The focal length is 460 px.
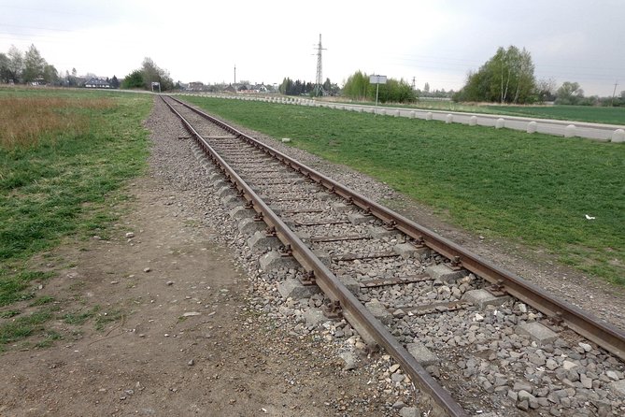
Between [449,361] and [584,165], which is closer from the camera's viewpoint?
[449,361]

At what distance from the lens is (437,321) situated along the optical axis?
13.6ft

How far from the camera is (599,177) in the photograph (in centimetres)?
1128

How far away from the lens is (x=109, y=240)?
6.27 metres

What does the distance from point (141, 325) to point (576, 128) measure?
22.8 metres

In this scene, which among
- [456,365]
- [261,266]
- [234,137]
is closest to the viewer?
[456,365]

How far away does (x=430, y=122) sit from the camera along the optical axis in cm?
2634

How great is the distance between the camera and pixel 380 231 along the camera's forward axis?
6.36m

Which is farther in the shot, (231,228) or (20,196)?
(20,196)

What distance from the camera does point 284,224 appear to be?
6.02 metres

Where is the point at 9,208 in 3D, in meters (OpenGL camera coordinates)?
(-5.05, -0.01, -7.61)

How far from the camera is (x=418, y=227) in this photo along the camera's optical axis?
6.05 m

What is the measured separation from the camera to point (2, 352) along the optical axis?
11.9 ft

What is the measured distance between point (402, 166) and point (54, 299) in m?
9.49

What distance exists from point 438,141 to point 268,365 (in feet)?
50.1

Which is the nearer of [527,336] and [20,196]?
[527,336]

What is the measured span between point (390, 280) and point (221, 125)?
18318 millimetres

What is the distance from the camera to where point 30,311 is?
14.1 feet

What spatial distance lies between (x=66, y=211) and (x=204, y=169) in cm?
408

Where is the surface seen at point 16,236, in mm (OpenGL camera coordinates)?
(-4036, -376, -6207)

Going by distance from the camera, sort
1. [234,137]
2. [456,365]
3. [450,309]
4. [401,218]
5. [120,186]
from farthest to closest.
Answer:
[234,137] → [120,186] → [401,218] → [450,309] → [456,365]

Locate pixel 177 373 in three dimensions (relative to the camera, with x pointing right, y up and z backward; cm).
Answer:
(-101, -124, -342)

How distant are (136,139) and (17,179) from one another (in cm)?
778
